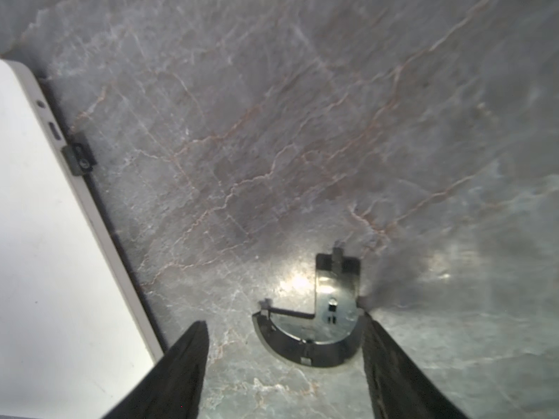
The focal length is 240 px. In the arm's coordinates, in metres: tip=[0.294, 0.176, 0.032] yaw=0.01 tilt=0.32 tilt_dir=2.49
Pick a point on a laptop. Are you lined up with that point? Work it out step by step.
Laptop: pixel (15, 233)
Where the gripper would land: (296, 301)
Offset right in the picture ≈ -0.167 m
Offset up in the picture ≈ 0.019 m
Picture right, in the arm's axes = (cos(yaw), sin(yaw)) = (cos(0.01), sin(0.01)) = (1.000, 0.010)
Picture up, in the arm's axes = (-sin(yaw), cos(yaw)) = (-0.010, 1.000)
Move = offset right × picture right + offset up × picture up = -0.167 × (1.000, 0.010) + 0.019 × (-0.010, 1.000) = (-0.167, 0.017) m
New position = tip + move = (0.294, 0.176) + (-0.167, 0.017) = (0.127, 0.193) m
Length of the move = √((-0.167)² + 0.017²) = 0.168 m
Lined up (within 0.02 m)? 0.168 ≥ 0.02, so no
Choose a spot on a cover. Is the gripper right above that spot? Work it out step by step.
Cover: pixel (309, 347)
Where the gripper would land: (296, 301)
Offset right in the picture ≈ 0.008 m
Offset up in the picture ≈ -0.023 m
Picture right, in the arm's axes = (cos(yaw), sin(yaw)) = (cos(0.01), sin(0.01)) = (1.000, 0.010)
Picture up, in the arm's axes = (-sin(yaw), cos(yaw)) = (-0.010, 1.000)
Move = offset right × picture right + offset up × picture up = 0.008 × (1.000, 0.010) + (-0.023) × (-0.010, 1.000) = (0.008, -0.023) m
New position = tip + move = (0.294, 0.176) + (0.008, -0.023) = (0.302, 0.153) m
Length of the move = √(0.008² + (-0.023)²) = 0.024 m
Lined up (within 0.02 m)? 0.024 ≥ 0.02, so no
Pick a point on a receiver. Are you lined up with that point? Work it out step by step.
Receiver: pixel (79, 159)
Where the gripper would land: (296, 301)
Offset right in the picture ≈ -0.110 m
Offset up in the picture ≈ 0.061 m
Picture right, in the arm's axes = (cos(yaw), sin(yaw)) = (cos(0.01), sin(0.01)) = (1.000, 0.010)
Picture up, in the arm's axes = (-sin(yaw), cos(yaw)) = (-0.010, 1.000)
Move = offset right × picture right + offset up × picture up = -0.110 × (1.000, 0.010) + 0.061 × (-0.010, 1.000) = (-0.111, 0.060) m
New position = tip + move = (0.294, 0.176) + (-0.111, 0.060) = (0.183, 0.236) m
Length of the move = √((-0.111)² + 0.060²) = 0.126 m
Lined up (within 0.02 m)? 0.126 ≥ 0.02, so no
